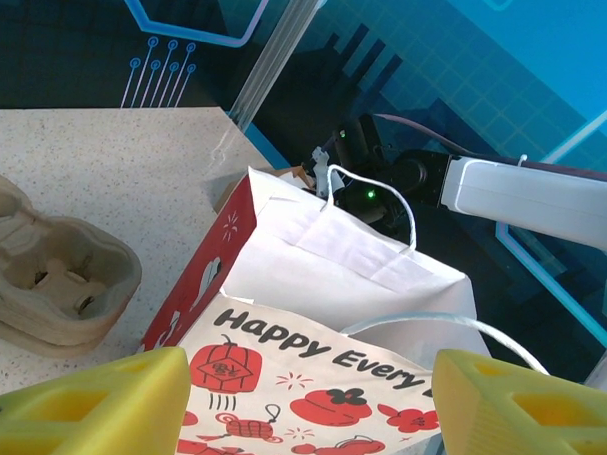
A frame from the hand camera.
viewer distance to the surface at (23, 112) = 52.8 centimeters.
the surface at (419, 451) depth estimate = 52.3 centimeters.
the surface at (130, 243) z-depth = 48.9 centimeters.
estimated depth of the surface at (560, 324) = 61.8 centimeters.
camera depth of the surface at (472, 267) = 67.8 centimeters.
line length the surface at (560, 324) to the surface at (497, 374) = 67.3 centimeters.
